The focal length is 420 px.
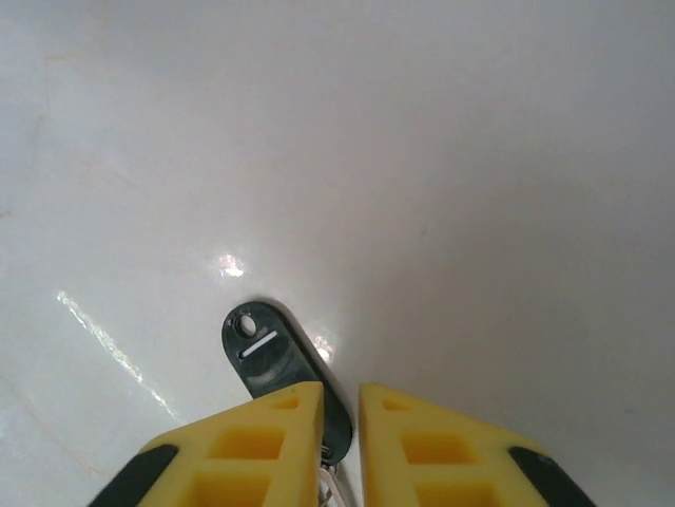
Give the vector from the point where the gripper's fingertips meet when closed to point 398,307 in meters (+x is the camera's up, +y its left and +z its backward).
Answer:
(0.021, -0.014, -0.006)

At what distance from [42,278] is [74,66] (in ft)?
0.229

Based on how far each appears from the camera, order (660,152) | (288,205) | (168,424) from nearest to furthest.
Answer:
(660,152), (288,205), (168,424)

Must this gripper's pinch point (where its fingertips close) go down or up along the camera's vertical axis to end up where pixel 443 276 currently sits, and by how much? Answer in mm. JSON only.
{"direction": "up", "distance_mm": 28}

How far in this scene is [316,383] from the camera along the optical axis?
0.089 meters

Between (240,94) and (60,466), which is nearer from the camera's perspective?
(240,94)

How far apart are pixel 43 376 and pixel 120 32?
11.7 centimetres

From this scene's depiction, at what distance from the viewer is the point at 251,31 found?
0.344 ft

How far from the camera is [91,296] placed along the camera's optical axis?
0.133m

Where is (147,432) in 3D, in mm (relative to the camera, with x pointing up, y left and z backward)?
(-57, 60, -132)

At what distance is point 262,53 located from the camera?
0.104m

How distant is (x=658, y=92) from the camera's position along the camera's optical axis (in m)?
0.079

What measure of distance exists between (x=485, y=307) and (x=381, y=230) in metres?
0.030

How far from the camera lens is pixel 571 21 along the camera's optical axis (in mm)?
82

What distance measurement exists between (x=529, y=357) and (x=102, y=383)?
0.129 m

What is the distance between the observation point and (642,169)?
8.1 centimetres

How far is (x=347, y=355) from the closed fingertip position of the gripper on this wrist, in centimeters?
1.4

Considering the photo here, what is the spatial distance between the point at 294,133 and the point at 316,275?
3.6 cm

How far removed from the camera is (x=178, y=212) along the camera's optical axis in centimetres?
11.8

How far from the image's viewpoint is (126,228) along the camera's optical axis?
0.410 feet

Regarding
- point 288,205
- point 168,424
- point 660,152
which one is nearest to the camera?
point 660,152

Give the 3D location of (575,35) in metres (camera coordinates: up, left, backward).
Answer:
(0.044, -0.048, -0.082)

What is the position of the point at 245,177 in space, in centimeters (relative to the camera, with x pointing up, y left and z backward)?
(2.0, 2.4, -11.0)

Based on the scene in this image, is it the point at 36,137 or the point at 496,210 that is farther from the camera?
the point at 36,137

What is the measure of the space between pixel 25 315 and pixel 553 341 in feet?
0.542

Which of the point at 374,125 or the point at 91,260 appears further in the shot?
the point at 91,260

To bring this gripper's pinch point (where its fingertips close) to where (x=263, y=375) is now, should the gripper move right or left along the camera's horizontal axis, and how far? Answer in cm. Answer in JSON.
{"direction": "left", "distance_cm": 2.1}
